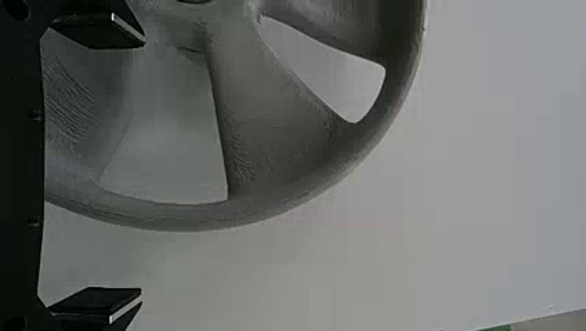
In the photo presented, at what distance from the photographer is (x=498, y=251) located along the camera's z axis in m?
0.28

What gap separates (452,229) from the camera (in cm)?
27.3

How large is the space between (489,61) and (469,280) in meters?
0.21

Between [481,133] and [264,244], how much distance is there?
0.23m

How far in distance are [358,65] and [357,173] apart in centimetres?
9.9

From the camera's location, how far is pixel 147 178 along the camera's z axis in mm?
264

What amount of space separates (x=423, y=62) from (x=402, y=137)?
0.239 feet

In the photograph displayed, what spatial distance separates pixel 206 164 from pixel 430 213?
208 mm

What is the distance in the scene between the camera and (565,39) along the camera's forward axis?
0.926 feet

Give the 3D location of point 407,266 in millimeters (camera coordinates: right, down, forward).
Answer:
(103, 90, 271)

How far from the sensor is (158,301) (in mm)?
262

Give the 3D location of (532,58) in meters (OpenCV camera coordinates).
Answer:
(0.227, -0.105, 0.280)

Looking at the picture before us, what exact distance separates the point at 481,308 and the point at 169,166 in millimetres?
313

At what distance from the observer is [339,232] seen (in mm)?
269

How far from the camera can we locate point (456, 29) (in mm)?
278

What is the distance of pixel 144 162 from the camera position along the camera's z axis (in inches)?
10.41

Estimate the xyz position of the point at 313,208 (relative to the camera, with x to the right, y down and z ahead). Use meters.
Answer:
(0.017, 0.037, 0.269)

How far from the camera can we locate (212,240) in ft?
0.87
